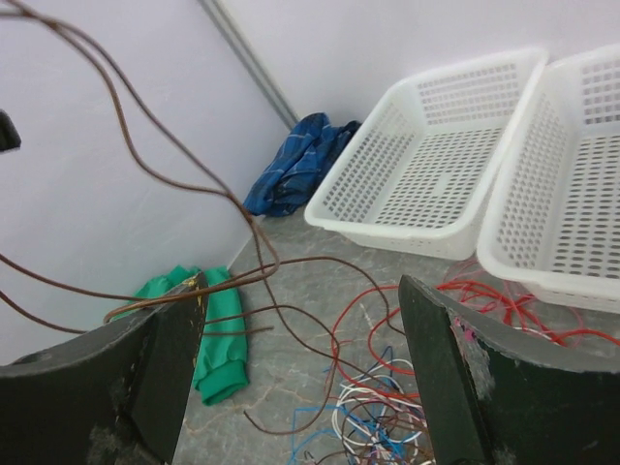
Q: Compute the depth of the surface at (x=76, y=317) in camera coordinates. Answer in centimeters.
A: The depth is 68.0cm.
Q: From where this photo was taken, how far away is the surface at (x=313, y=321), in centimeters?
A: Its depth is about 57.3cm.
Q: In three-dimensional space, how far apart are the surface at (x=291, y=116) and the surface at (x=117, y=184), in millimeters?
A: Straight line: 438mm.
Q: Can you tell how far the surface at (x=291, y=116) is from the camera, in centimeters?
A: 93.7cm or so.
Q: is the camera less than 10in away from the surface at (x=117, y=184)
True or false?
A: False
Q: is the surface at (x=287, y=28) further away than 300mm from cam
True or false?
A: True
